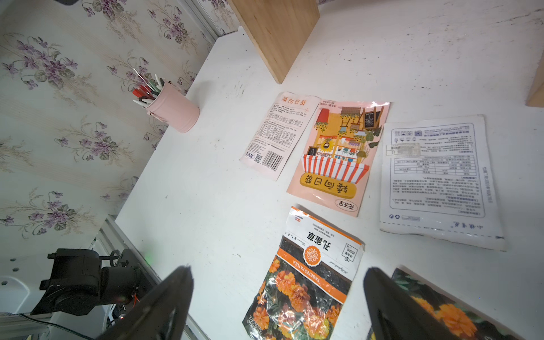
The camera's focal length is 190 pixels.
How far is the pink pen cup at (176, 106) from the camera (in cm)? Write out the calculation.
Actual size: about 8.6 cm
Opposite edges: (164, 122), (185, 97)
Apparent size = sqrt((185 - 164)^2 + (122 - 97)^2) = 33 px
Distance = focal length * actual size / apparent size = 190 * 8.6 / 33 = 49.5 cm
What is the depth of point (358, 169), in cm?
27.8
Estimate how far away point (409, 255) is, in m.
0.214
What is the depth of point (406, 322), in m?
0.069
